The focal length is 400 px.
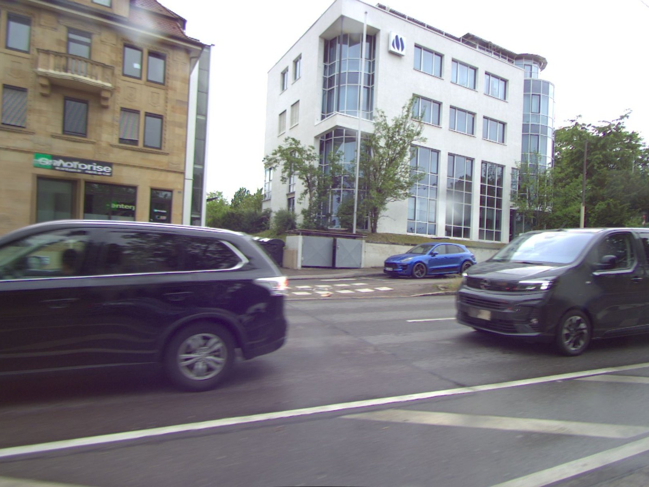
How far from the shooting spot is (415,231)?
25.3 meters

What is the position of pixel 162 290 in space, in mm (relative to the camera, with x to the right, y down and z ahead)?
(-1547, 433, 3801)

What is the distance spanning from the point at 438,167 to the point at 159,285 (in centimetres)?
2780

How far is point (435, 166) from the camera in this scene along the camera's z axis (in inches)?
1150

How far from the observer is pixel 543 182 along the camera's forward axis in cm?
3004

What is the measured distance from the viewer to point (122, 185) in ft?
76.2

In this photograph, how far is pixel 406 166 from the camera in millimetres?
22459

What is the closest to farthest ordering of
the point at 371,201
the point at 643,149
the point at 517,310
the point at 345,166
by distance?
the point at 517,310 < the point at 371,201 < the point at 345,166 < the point at 643,149

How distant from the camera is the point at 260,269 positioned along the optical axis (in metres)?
4.27

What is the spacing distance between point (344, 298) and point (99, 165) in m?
14.6

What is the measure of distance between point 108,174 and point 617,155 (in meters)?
44.1

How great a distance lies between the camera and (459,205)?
30.6 m

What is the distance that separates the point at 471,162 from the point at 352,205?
12.0m

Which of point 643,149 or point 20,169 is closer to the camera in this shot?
point 20,169

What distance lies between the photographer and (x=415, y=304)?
945 centimetres

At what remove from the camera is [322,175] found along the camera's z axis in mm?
24064

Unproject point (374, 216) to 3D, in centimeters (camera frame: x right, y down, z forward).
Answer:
(299, -158, 2397)

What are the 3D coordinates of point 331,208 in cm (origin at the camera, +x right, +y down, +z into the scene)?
(45, -209, 2484)

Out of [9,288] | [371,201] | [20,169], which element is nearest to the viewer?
[9,288]

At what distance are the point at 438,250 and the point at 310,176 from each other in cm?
949

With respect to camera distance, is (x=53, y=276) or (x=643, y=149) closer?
(x=53, y=276)

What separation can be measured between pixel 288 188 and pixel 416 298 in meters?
21.2

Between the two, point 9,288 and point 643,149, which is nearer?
point 9,288
